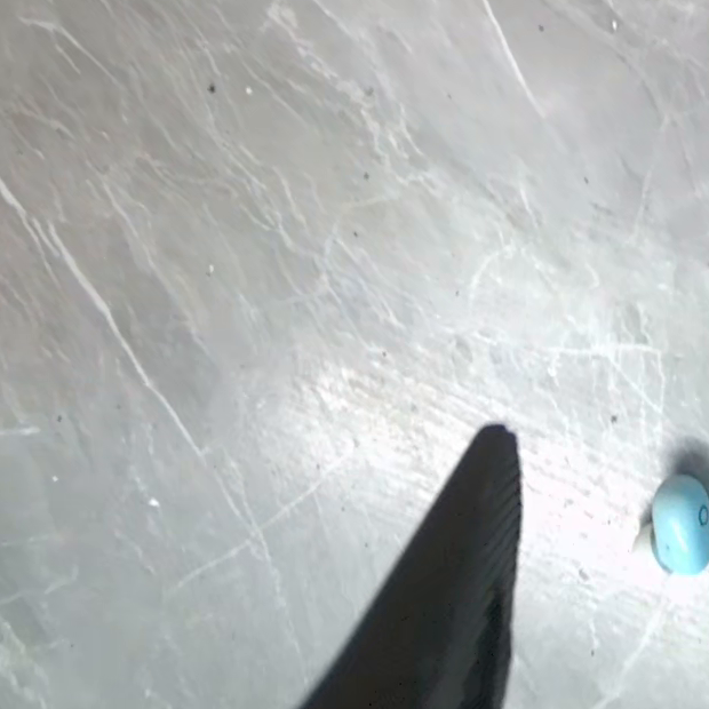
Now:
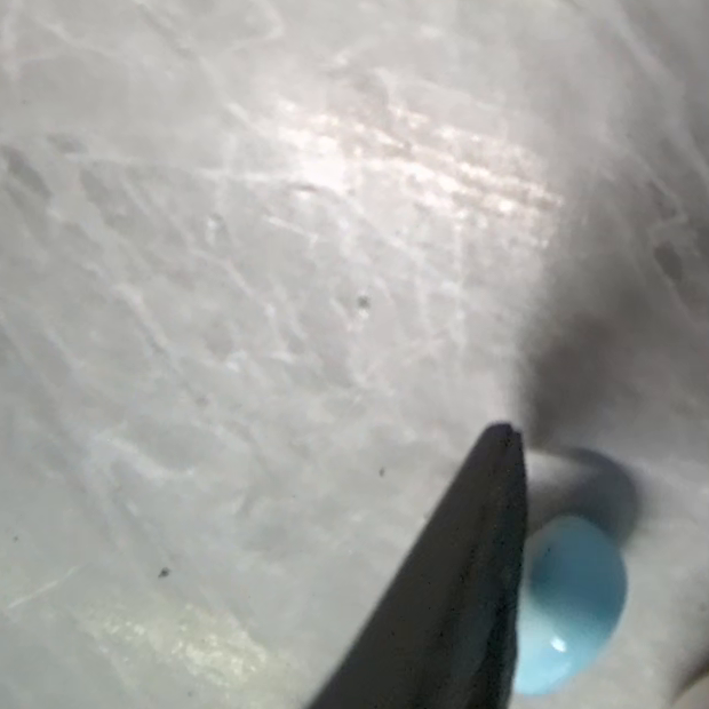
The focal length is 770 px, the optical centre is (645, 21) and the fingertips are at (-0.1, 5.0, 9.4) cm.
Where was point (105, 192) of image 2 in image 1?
[500, 358]
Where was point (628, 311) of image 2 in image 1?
out of view
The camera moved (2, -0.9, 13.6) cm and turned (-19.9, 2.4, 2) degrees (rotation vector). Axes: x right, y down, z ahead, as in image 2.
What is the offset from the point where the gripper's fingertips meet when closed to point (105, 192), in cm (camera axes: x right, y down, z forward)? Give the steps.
In image 1: (500, 358)
Lens distortion: small
Without the rotation = (500, 358) rotated by (19.9, -2.4, -2) degrees = (486, 78)
Disparity in x = 486 - 105 = 381 px
Pixels from centre = 486 - 645 = -159 px
Depth = (focal length * move right - pixels from centre * move ahead) / disparity = (770 * 2 - (-159) * 13.6) / 381 = (1540 - (-2162.4)) / 381 = 3702.4 / 381 = 9.7 cm
Right of the camera ≈ -6.8 cm
Down from the camera ≈ 2.0 cm
From the fingertips = (right, down, depth) - fingertips = (-6.8, 2.0, 9.7) - (-0.1, 5.0, 9.4) = (-6.7, -3.0, 0.3) cm
Between the fingers? no
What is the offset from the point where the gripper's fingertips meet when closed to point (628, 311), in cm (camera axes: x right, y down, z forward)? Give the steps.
In image 1: out of view, so can't triangulate
Estimated depth ≈ 9.3 cm
Right of the camera ≈ -0.2 cm
Down from the camera ≈ 3.3 cm
From the fingertips = (right, down, depth) - fingertips = (-0.2, 3.3, 9.3) - (-0.1, 5.0, 9.4) = (-0.1, -1.7, -0.1) cm
Between the fingers? maybe
